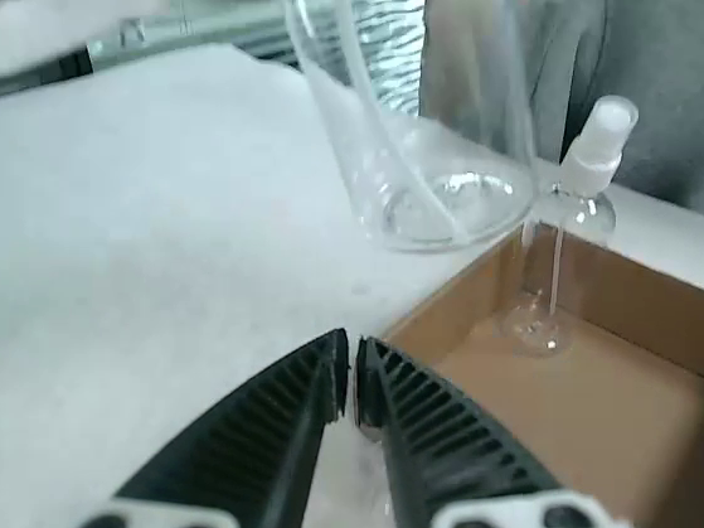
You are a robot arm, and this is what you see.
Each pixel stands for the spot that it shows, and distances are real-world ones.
Say how far pixel (63, 125) is from pixel (81, 444).

approx 379 mm

closest to cam between pixel (81, 444) and pixel (596, 10)?

Looks like pixel (81, 444).

What is the true 3D distance from pixel (315, 236) to pixel (131, 383)?

approx 159 mm

Has pixel (150, 189) got more than 230 mm of space between it and the camera? (Y/N)

Y

